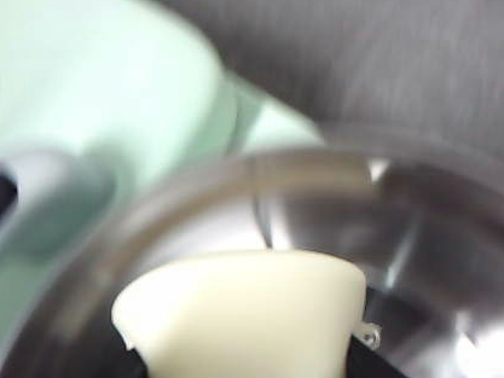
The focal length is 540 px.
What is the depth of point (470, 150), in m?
0.258
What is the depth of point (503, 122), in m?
0.259
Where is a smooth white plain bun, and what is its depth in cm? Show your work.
Pixel: (237, 345)
Endpoints: (146, 363), (362, 322)
Size in pixels = sqrt((362 - 146)^2 + (363 - 322)^2) = 220 px
Actual size ≈ 4.5 cm
Distance from the camera = focal length * actual size / size in pixels = 540 * 4.5 / 220 = 11.0 cm
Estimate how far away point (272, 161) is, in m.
0.124
